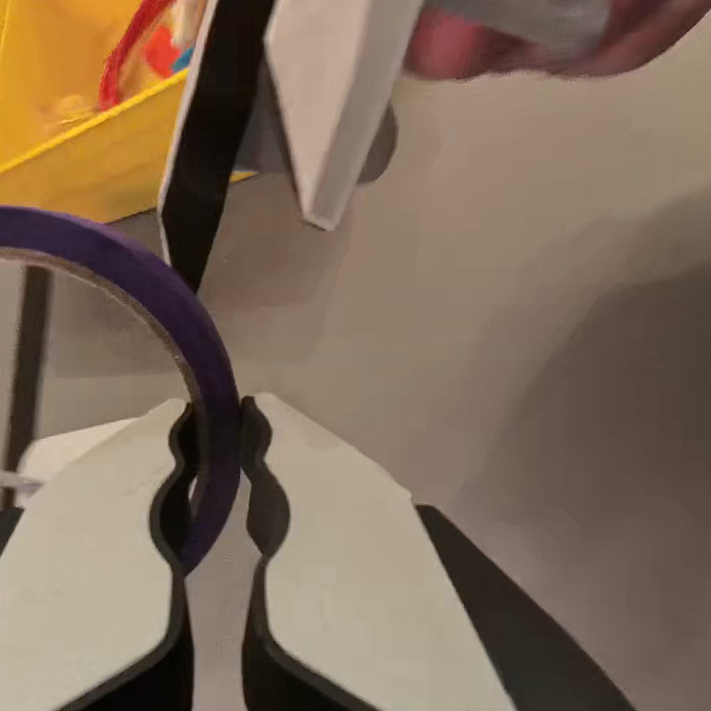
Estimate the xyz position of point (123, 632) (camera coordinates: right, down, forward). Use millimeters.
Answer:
(-28, 34, 64)

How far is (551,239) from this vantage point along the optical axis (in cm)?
28.9

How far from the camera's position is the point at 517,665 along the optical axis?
0.070 metres

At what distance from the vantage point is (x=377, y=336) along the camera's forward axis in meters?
0.316

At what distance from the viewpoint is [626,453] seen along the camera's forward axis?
0.822 ft

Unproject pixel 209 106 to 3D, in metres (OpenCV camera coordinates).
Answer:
(-0.038, -0.058, 0.150)

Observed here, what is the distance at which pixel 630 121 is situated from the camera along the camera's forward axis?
0.948ft

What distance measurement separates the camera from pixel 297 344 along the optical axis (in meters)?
0.340

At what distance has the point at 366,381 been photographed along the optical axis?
0.312m

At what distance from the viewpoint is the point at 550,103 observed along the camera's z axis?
0.308 meters

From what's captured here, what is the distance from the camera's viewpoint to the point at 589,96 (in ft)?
0.984
